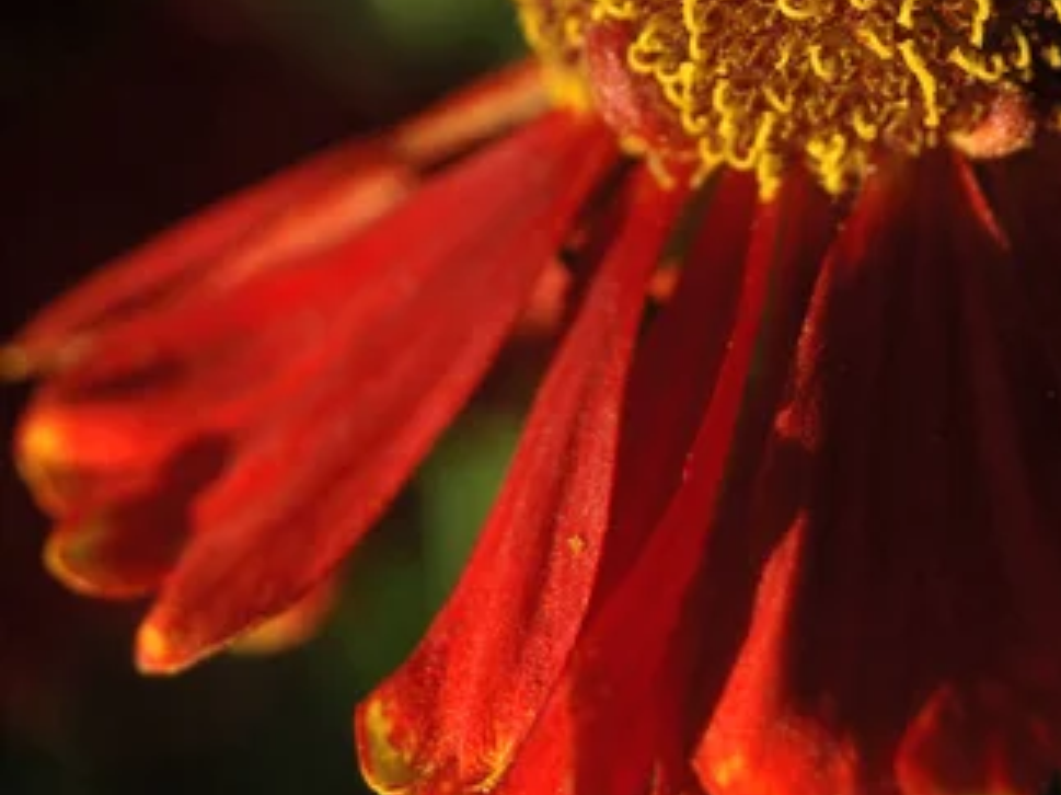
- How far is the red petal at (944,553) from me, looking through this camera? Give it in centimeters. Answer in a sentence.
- The distance between the lens and the red petal at (944,553) is 10.7 centimetres.
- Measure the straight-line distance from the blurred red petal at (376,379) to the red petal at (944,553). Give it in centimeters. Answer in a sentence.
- The 3D distance between the blurred red petal at (376,379) and the red petal at (944,553) comes to 2.0 centimetres.
